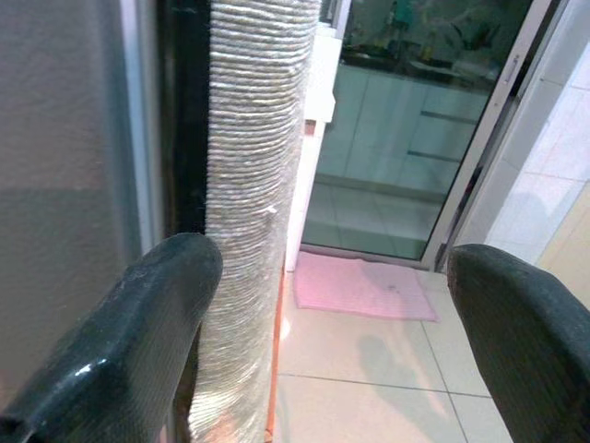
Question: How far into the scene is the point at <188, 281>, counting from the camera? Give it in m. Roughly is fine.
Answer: 0.08 m

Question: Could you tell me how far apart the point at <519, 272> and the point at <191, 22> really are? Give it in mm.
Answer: 89 mm

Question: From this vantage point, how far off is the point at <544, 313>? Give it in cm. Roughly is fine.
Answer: 7 cm

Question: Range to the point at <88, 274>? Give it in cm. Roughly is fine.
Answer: 12 cm

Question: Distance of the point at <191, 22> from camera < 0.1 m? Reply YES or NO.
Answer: YES

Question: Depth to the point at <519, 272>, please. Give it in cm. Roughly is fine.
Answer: 8 cm

